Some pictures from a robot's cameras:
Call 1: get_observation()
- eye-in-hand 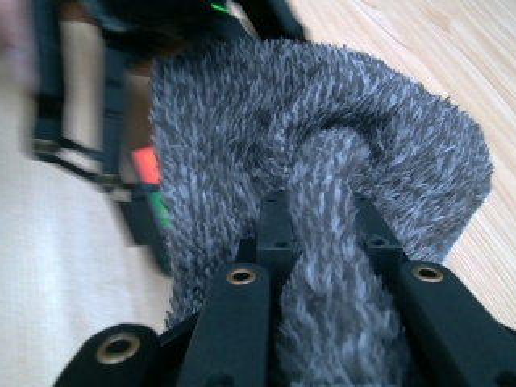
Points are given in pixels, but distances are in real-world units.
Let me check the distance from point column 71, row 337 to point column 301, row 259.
142 millimetres
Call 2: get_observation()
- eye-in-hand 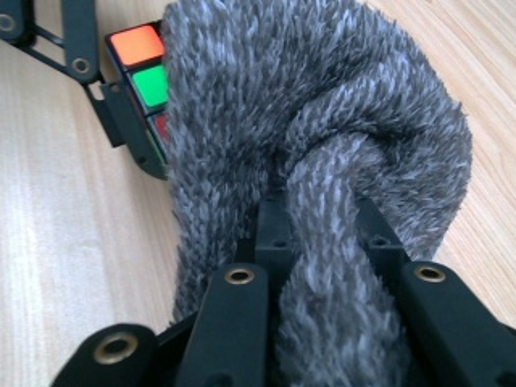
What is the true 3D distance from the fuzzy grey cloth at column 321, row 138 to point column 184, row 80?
37 millimetres
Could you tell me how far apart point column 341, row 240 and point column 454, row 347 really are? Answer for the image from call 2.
30 millimetres
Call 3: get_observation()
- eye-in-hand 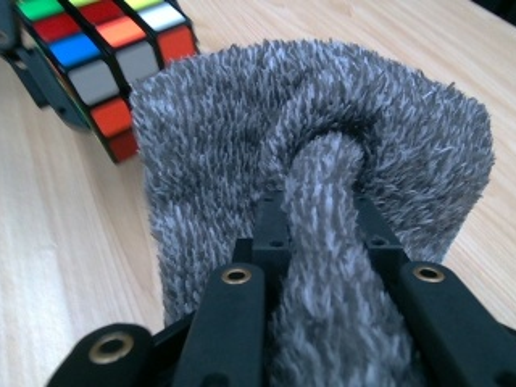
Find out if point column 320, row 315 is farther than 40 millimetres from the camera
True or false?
true
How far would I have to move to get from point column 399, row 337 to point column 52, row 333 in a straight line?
177 millimetres
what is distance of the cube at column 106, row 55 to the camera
139 millimetres
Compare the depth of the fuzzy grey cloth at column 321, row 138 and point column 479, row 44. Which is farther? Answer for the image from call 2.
point column 479, row 44
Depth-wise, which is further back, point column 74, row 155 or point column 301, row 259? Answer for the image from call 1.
point column 74, row 155
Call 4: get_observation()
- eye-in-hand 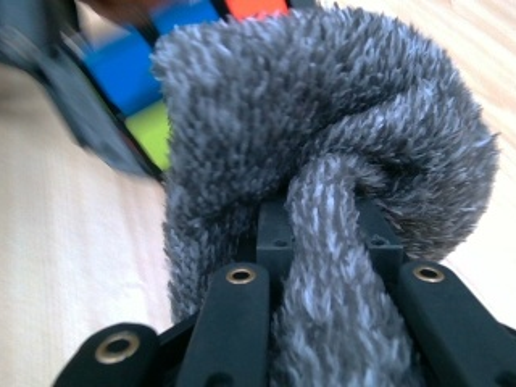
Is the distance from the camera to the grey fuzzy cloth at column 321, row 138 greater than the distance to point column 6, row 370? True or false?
false
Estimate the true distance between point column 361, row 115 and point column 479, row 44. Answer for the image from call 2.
313 millimetres
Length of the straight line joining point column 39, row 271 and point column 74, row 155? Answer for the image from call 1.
80 millimetres
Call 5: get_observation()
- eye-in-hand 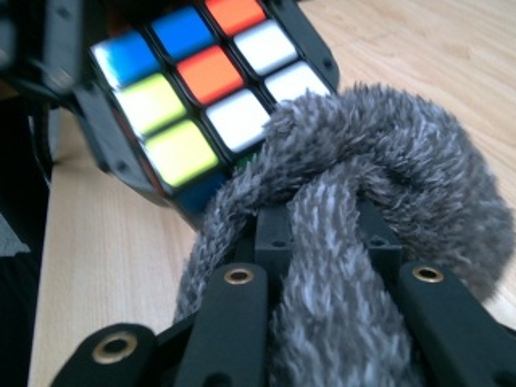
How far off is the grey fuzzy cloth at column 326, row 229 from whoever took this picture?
77 millimetres
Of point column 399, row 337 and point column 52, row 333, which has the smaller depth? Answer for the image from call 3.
point column 399, row 337
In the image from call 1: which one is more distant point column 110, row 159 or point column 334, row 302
point column 110, row 159
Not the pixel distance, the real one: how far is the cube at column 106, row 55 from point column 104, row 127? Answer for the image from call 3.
30 millimetres
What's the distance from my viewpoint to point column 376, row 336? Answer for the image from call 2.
60 millimetres
